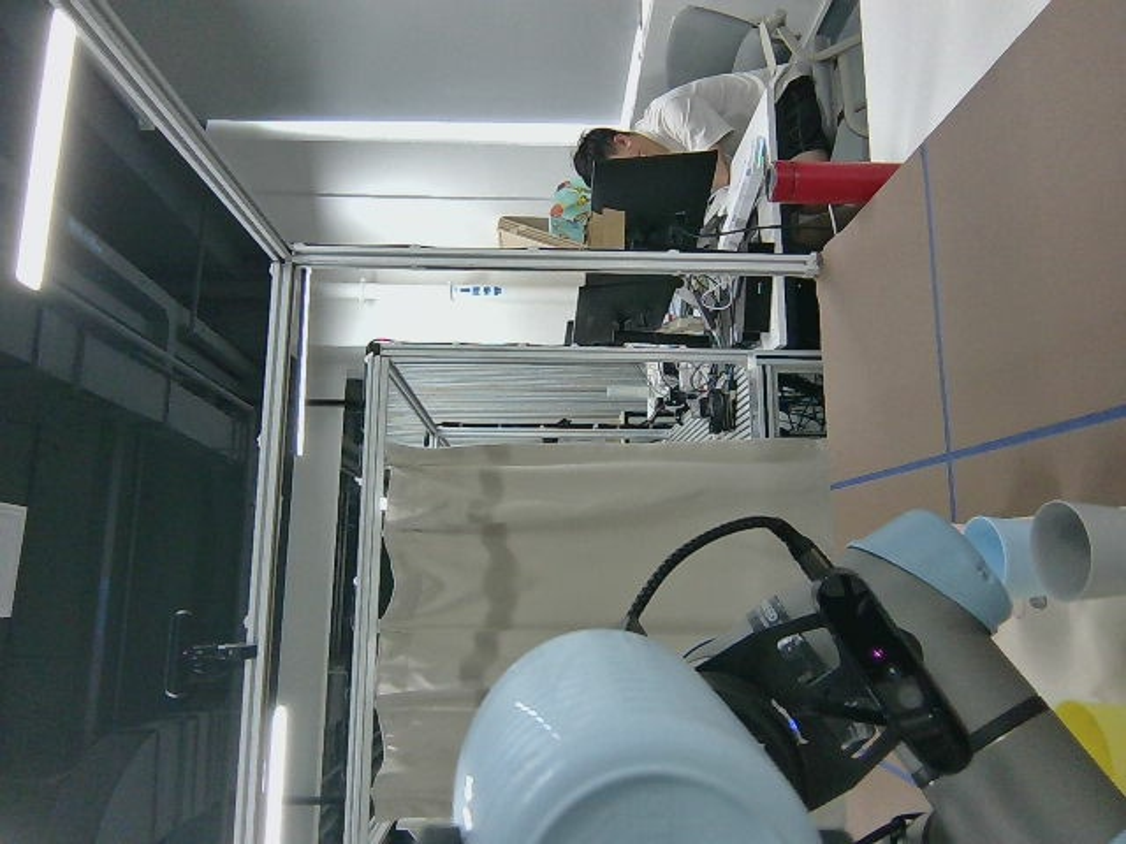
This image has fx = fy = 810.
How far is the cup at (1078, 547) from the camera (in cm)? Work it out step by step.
Actual span ≈ 7.4 cm
Edge pixels: (1078, 503), (1078, 598)
Apparent span = 598 − 503 = 95 px
Distance from the camera = focal length × actual span / apparent span = 810 × 7.4 / 95 = 63.1 cm
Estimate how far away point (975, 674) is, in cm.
39.7
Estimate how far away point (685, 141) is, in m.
2.623
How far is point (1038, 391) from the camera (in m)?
0.783
